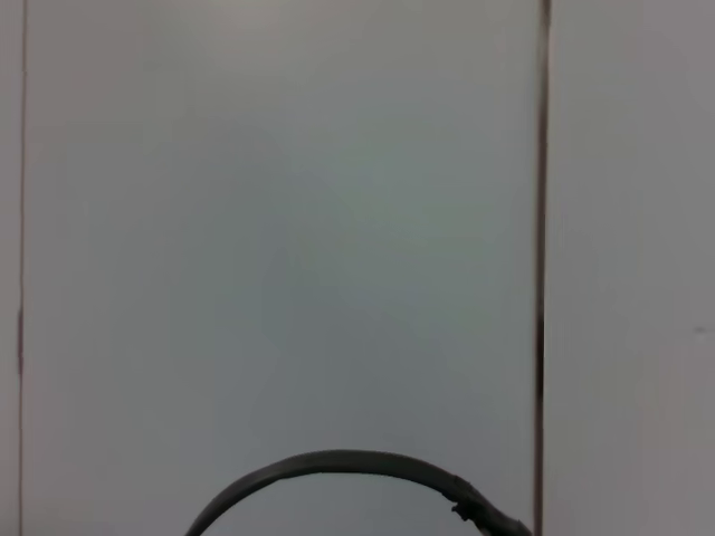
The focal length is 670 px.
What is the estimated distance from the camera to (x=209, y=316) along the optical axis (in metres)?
0.455

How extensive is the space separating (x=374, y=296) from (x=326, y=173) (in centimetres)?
8.3

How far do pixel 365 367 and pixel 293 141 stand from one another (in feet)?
0.495

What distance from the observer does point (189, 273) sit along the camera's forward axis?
461 mm

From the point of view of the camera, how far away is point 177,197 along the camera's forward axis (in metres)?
0.464

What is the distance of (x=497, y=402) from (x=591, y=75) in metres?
0.186

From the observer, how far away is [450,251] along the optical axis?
1.293 feet

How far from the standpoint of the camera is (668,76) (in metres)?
0.350

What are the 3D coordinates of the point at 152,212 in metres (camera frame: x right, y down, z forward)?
(-0.148, -0.040, 0.472)

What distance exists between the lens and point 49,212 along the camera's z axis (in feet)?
1.656

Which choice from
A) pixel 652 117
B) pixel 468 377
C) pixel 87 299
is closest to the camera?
pixel 652 117

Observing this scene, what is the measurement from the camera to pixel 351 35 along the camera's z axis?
417 millimetres

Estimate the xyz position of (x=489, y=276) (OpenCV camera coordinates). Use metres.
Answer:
(0.071, 0.004, 0.386)

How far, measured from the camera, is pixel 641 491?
35.8 centimetres

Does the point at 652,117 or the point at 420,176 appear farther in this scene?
the point at 420,176

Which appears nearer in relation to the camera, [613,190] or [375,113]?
[613,190]

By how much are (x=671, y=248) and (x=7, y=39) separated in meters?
0.490

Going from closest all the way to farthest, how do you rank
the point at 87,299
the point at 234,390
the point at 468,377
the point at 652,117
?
the point at 652,117, the point at 468,377, the point at 234,390, the point at 87,299

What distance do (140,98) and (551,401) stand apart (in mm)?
338

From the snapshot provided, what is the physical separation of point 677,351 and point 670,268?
0.043 m

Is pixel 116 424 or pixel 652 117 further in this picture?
pixel 116 424

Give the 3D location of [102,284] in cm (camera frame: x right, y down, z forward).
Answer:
(-18.8, 1.0, 48.8)

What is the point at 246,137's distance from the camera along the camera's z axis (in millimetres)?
444
